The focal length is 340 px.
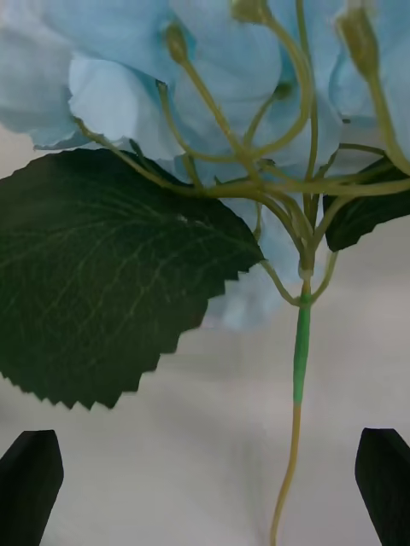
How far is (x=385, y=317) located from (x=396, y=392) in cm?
3.9

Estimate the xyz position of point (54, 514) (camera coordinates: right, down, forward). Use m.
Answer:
(-0.092, 0.151, 0.209)

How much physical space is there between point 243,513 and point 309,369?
9.8 centimetres

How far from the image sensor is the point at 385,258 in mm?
143

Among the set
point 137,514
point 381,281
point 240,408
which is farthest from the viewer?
point 137,514

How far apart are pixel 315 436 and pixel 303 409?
17 mm

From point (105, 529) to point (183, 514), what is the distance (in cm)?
5.3

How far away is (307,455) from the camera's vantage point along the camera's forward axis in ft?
0.567

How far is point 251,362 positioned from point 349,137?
108 mm

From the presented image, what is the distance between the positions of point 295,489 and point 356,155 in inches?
6.72

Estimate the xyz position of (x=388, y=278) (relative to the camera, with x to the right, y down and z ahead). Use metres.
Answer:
(0.081, 0.002, 0.145)

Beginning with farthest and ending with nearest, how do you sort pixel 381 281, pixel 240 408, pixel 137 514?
1. pixel 137 514
2. pixel 240 408
3. pixel 381 281

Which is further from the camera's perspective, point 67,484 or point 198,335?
point 67,484

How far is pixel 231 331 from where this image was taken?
0.530 ft

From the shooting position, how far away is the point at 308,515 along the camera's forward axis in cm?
18.3

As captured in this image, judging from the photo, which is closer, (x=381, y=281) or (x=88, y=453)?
(x=381, y=281)

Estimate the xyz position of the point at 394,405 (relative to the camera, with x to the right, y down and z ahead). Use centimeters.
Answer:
(9.3, 6.3, 15.9)

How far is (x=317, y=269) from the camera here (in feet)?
0.489

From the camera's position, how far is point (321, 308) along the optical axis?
0.152 meters

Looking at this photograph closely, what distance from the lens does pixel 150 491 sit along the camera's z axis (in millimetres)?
193

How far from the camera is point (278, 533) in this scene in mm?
189

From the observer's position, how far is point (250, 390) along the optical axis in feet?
0.550
